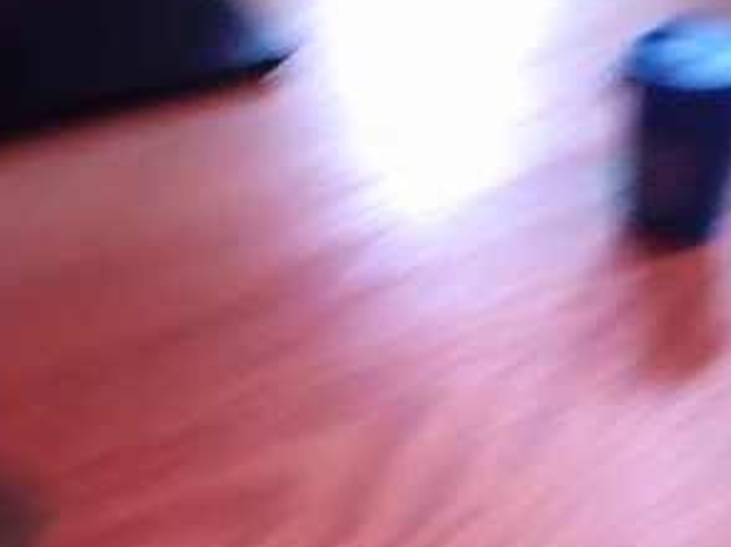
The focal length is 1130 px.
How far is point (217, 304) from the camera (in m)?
0.24
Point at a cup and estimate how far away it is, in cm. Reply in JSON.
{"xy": [709, 75], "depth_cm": 22.9}
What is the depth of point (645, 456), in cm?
21.0
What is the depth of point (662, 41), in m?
0.24
